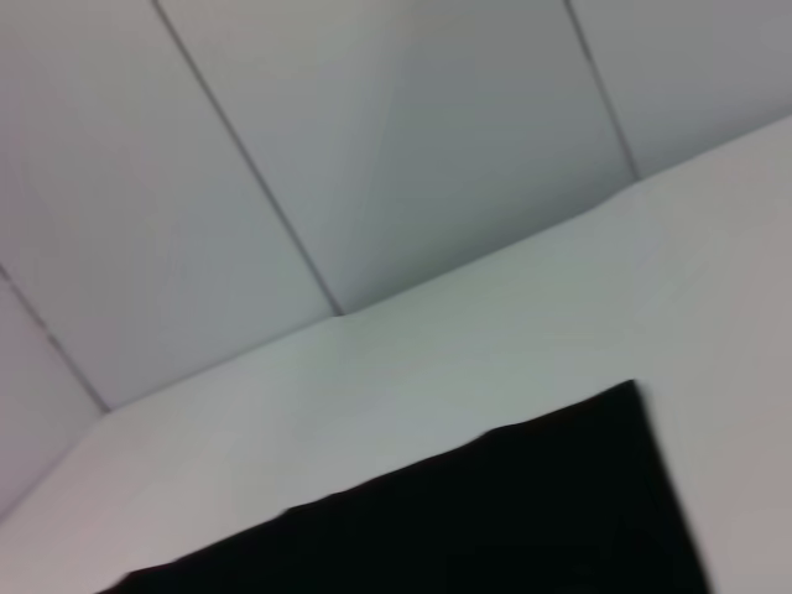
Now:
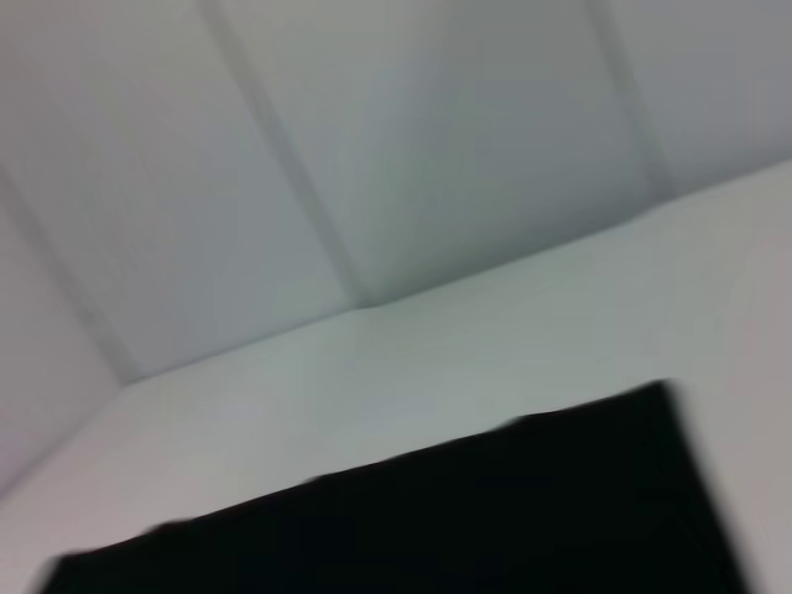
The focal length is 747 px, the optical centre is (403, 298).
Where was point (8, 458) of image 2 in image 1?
out of view
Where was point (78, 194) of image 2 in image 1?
out of view
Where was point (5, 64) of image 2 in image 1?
out of view
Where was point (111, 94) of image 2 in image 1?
out of view
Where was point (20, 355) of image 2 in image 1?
out of view
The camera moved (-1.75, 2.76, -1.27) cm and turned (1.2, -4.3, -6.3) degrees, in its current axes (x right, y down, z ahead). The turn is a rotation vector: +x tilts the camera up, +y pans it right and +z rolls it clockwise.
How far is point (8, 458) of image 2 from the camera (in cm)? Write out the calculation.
Match in image 1: out of view, so can't triangulate
Depth by eye ≈ 70.4 cm
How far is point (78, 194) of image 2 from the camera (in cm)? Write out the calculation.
Match in image 1: out of view, so can't triangulate
Depth by eye ≈ 73.8 cm
